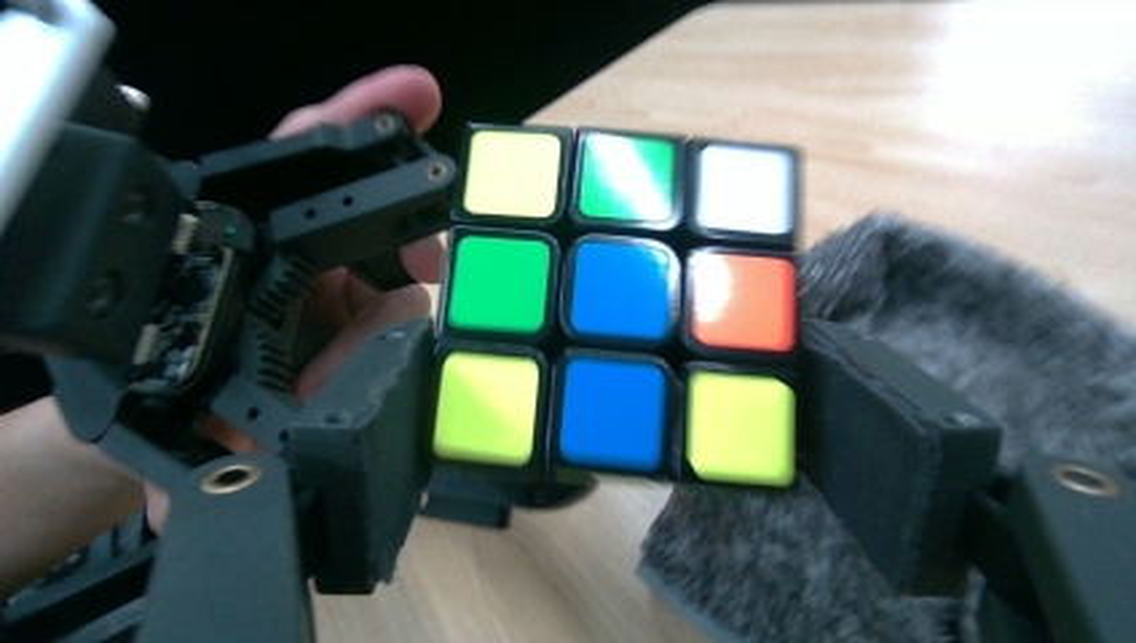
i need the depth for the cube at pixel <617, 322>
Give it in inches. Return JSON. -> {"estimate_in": 3.4}
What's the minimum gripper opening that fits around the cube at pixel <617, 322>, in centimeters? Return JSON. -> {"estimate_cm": 1.6}
